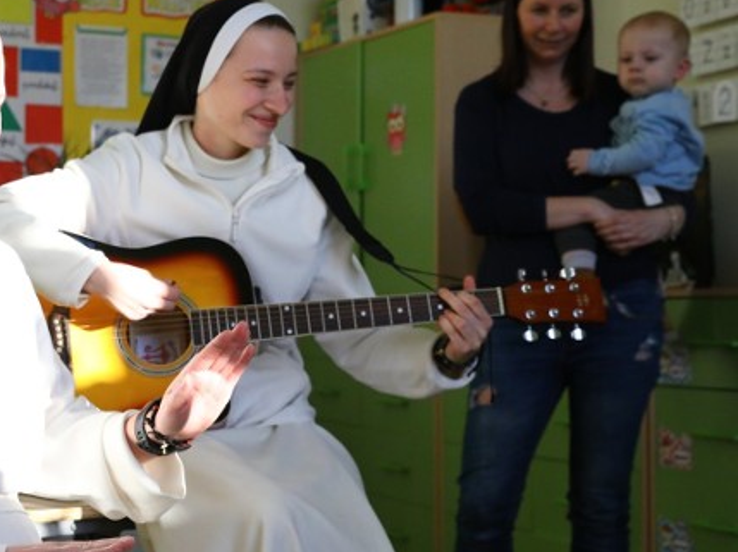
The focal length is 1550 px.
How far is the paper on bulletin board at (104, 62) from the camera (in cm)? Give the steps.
Opposite edges: (100, 26), (100, 108)
Real span ≈ 32.7 cm
Apparent span = 108 - 26 = 82 px
Depth = focal length * real span / apparent span = 1550 * 32.7 / 82 = 618.1 cm
